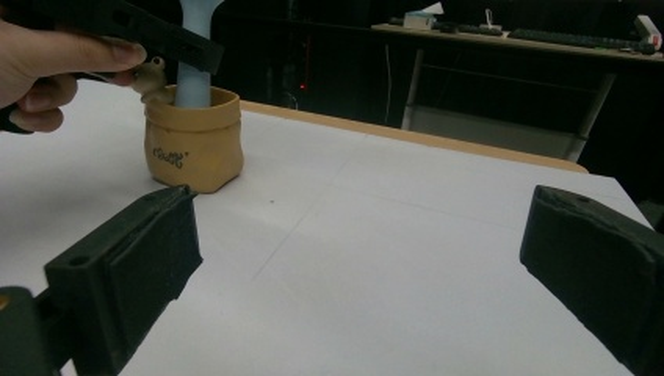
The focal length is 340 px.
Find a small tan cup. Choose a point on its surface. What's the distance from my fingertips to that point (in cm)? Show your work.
Where the fingertips would meet: at (358, 208), depth ≈ 11.2 cm
Small tan cup: at (194, 157), depth ≈ 27.9 cm
Forward = object depth - fingertip depth = 27.9 - 11.2 = 16.7 cm
Right of the fingertips ≈ -12.1 cm
Down from the fingertips ≈ -3.2 cm
Straight-line distance = sqrt(forward^2 + right^2 + down^2) = sqrt(16.7^2 + (-12.1)^2 + (-3.2)^2) = 20.9 cm
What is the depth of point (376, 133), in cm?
50.8
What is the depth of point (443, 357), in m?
0.177
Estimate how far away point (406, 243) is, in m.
0.257
